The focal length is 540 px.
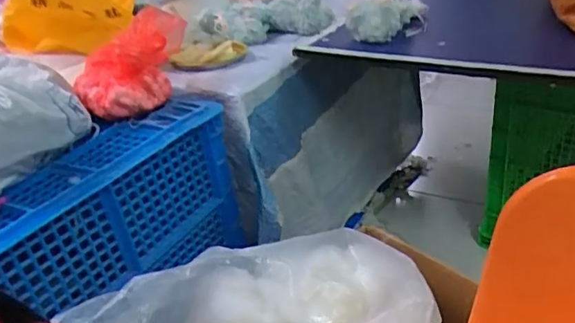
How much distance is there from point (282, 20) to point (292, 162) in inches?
10.96

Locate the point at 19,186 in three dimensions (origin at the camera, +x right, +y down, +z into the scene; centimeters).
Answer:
(-30.4, 2.9, 66.1)

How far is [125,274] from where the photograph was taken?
0.722m

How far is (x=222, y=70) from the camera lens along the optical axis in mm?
884

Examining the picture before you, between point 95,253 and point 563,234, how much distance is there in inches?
20.71

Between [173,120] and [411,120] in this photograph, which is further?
[411,120]

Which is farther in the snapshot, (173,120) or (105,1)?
(105,1)

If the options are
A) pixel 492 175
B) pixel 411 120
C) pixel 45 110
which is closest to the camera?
pixel 45 110

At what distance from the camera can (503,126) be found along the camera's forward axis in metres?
1.105

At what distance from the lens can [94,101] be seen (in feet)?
2.558

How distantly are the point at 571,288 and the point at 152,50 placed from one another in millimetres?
613

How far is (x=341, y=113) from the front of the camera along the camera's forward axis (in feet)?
3.562

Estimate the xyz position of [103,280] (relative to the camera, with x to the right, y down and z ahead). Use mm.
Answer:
(-225, 148, 701)

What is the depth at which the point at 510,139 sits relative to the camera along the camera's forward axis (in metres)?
1.129

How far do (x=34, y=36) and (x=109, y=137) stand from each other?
11.66 inches

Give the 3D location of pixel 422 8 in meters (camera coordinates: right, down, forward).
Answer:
(0.250, -0.284, 0.985)

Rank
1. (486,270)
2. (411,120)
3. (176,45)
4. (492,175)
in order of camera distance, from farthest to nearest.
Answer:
(411,120) > (492,175) > (176,45) > (486,270)

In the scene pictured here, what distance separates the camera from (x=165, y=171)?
2.460 feet

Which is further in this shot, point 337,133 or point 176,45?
point 337,133

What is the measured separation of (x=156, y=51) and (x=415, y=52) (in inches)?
15.44

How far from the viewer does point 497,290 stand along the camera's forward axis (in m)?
0.544

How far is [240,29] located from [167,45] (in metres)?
0.180

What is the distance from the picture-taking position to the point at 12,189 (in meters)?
0.658
